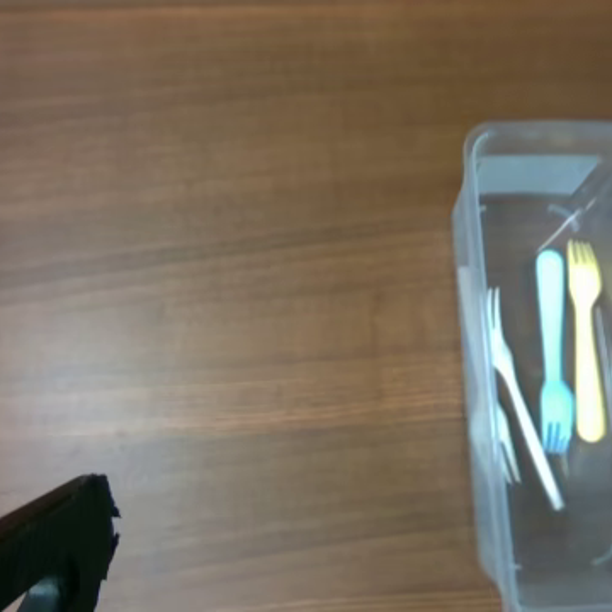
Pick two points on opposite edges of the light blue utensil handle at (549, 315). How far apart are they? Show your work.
True span ≈ 10.6 cm
Endpoints: (549, 250), (549, 379)
Span in pixels = 379 - 250 = 129 px
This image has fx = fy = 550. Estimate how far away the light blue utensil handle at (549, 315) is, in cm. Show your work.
Depth = focal length · true span / span in pixels = 550 · 10.6 / 129 = 45.2 cm
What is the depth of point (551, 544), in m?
0.40
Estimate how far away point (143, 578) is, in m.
0.38
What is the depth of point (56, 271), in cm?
42.9
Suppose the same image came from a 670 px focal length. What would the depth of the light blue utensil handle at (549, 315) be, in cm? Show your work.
Depth = focal length · true span / span in pixels = 670 · 10.6 / 129 = 55.1 cm
